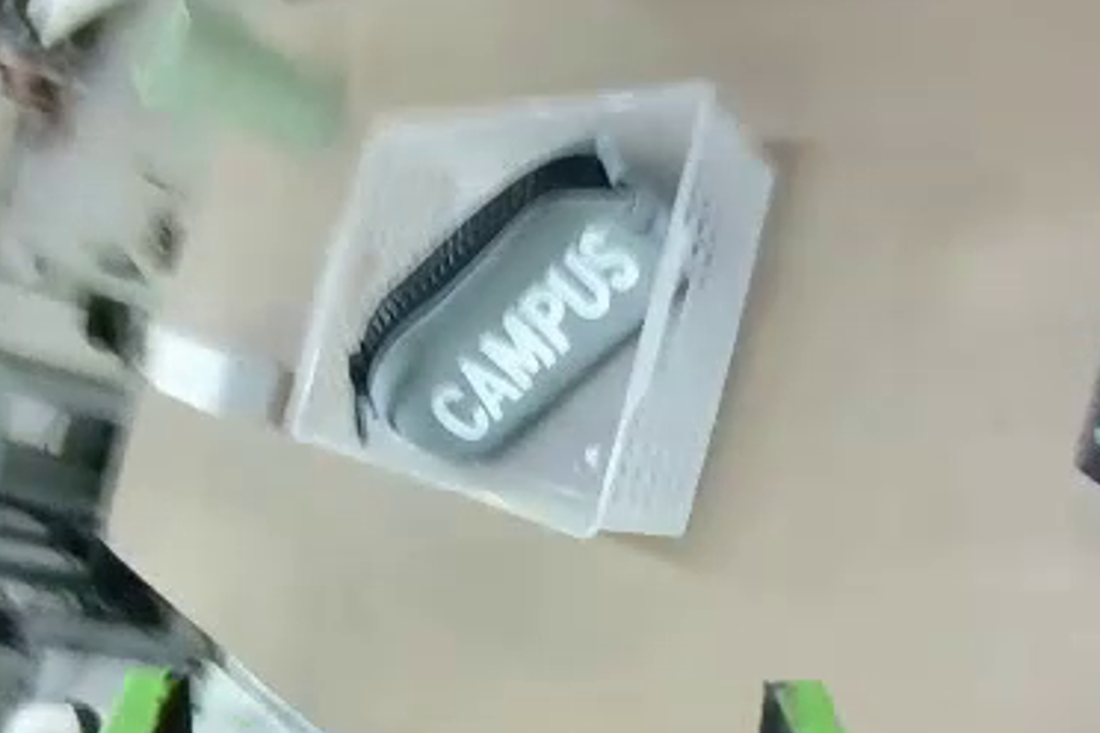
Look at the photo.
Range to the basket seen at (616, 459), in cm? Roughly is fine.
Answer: About 48 cm.
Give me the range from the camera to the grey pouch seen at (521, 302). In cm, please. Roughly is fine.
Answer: About 59 cm.
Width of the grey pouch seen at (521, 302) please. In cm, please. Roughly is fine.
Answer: About 11 cm.
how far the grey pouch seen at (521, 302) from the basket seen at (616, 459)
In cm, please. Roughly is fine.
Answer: About 14 cm.
